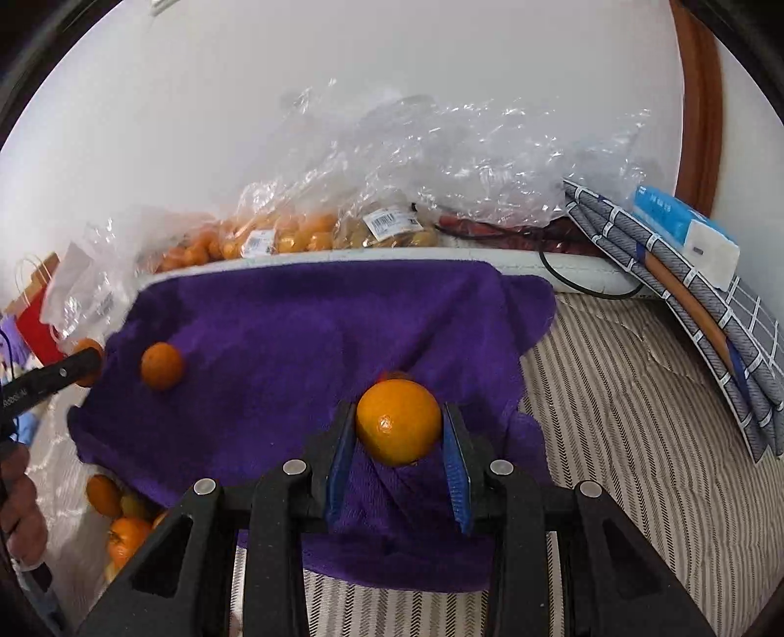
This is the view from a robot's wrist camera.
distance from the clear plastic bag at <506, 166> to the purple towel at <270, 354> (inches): 11.7
